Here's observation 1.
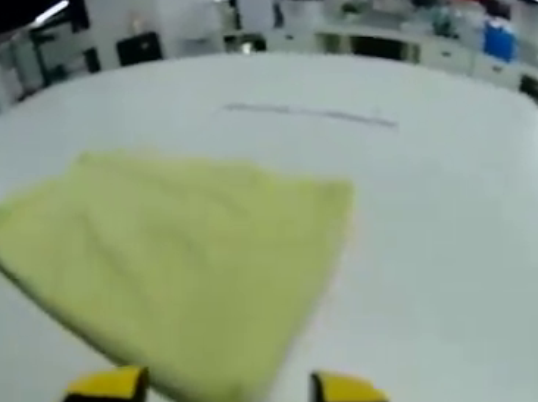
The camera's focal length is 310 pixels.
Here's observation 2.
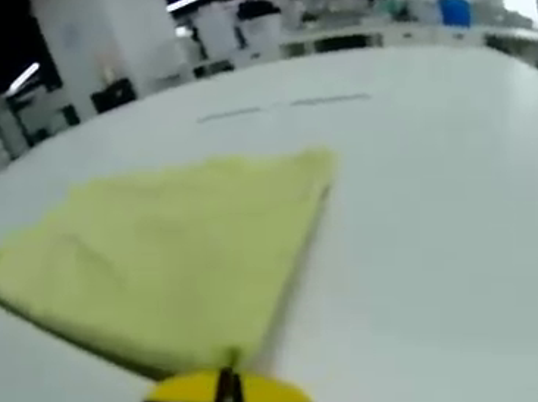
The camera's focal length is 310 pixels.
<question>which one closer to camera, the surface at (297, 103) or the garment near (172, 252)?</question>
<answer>The garment near (172, 252).</answer>
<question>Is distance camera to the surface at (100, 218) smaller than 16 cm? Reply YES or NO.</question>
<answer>NO.</answer>
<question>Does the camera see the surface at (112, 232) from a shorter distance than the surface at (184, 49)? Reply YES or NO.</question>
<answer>YES.</answer>
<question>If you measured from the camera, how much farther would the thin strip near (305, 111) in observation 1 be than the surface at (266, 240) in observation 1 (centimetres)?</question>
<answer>Approximately 24.5 cm.</answer>
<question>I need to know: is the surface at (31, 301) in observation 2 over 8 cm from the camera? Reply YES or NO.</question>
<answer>YES.</answer>
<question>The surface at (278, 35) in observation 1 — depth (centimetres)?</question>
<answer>Approximately 216.3 cm.</answer>
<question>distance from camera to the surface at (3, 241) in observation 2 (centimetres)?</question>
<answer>Approximately 30.7 cm.</answer>
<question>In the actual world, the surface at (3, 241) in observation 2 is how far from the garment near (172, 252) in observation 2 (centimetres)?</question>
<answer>Approximately 31.8 cm.</answer>
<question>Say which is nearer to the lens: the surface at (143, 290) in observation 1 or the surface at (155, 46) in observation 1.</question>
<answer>The surface at (143, 290) in observation 1.</answer>
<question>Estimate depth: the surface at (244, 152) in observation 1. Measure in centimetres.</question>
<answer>Approximately 35.9 cm.</answer>
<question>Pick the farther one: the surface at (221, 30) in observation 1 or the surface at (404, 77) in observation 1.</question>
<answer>The surface at (221, 30) in observation 1.</answer>
